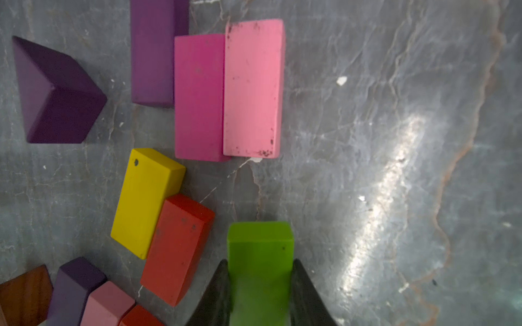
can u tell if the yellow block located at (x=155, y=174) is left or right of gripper left
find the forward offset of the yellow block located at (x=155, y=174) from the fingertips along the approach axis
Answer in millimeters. 31mm
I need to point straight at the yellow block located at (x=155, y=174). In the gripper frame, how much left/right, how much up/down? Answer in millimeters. left by 61mm, up by 35mm
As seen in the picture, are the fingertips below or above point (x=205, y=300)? above
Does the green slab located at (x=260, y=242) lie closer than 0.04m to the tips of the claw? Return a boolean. true
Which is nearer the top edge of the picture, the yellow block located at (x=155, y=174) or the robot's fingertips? the yellow block located at (x=155, y=174)
